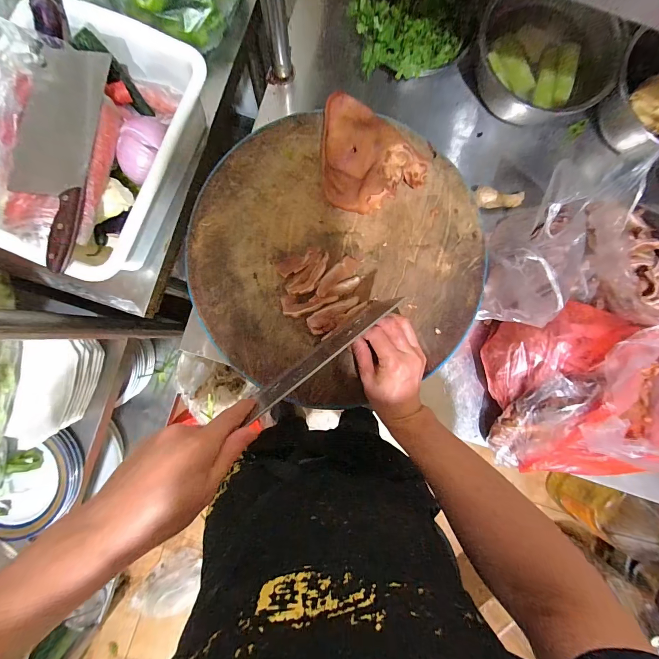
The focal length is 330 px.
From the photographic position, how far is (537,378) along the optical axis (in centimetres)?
52.4

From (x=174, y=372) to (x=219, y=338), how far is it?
2.607 feet

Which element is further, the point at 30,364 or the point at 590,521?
the point at 590,521

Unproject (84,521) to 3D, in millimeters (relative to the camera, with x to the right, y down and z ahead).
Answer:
(-178, 139, 236)

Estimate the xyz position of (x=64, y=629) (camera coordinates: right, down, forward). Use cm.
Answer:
(-86.9, 98.3, 106.6)

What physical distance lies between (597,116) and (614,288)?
1.145ft

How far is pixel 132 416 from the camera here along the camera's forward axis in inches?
44.81

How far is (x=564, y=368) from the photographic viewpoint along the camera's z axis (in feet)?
1.691

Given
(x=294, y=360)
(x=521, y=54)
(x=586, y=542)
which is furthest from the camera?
(x=586, y=542)

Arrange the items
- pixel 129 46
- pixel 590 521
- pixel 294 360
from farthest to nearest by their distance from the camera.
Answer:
pixel 590 521
pixel 129 46
pixel 294 360

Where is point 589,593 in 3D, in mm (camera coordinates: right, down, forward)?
(211, 214, 264)

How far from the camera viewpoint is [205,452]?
273 millimetres

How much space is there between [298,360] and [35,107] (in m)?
0.533

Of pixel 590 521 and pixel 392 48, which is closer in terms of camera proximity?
pixel 392 48

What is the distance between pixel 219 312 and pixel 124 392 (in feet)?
2.443

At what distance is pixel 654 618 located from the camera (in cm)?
103.1

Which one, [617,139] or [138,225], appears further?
[617,139]

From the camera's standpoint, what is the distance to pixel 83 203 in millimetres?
464

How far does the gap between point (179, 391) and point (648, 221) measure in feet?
4.181

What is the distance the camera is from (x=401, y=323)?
0.411m

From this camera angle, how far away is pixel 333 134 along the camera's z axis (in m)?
0.454

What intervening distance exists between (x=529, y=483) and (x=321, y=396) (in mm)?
1414

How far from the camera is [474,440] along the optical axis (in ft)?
2.023
